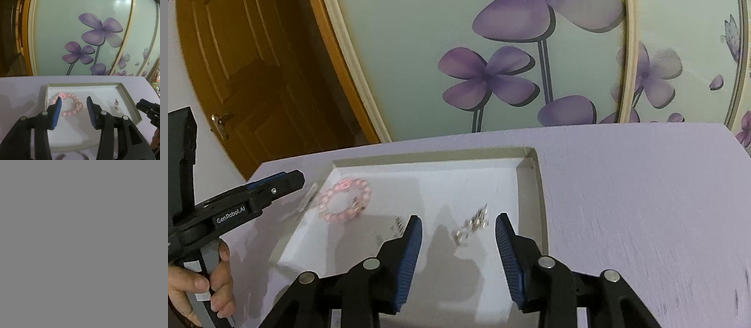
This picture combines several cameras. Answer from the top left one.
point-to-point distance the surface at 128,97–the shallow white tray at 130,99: 0.5 in
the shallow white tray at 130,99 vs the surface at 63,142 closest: the surface at 63,142
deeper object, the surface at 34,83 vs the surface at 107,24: the surface at 107,24
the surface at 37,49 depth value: 18.5 in
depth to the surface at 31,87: 8.6 in
